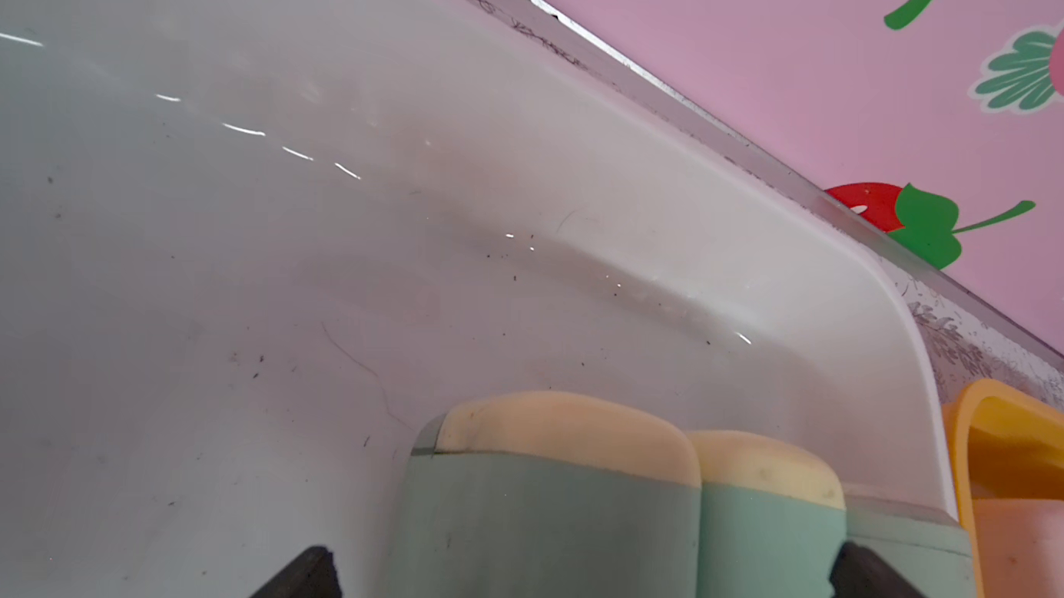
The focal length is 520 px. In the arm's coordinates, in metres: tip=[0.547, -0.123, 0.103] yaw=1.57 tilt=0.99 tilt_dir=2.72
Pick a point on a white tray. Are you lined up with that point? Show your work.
White tray: pixel (184, 317)
Where the gripper would land if lowered straight down: (571, 559)
Gap right in the picture ≈ -0.082 m
Gap up in the picture ≈ 0.055 m
Picture right, in the arm's axes = (cos(yaw), sin(yaw)) = (cos(1.57), sin(1.57)) = (0.001, 1.000)
Picture up, in the arm's axes = (-sin(yaw), cos(yaw)) = (-1.000, 0.001)
Move = gap right × picture right + gap up × picture up = -0.082 × (0.001, 1.000) + 0.055 × (-1.000, 0.001) = (-0.055, -0.082) m
New position = tip + move = (0.547, -0.123) + (-0.055, -0.082) = (0.492, -0.205) m
Distance to move = √((-0.055)² + (-0.082)²) = 0.099 m
Lined up (within 0.02 m)? 0.099 ≥ 0.02, so no
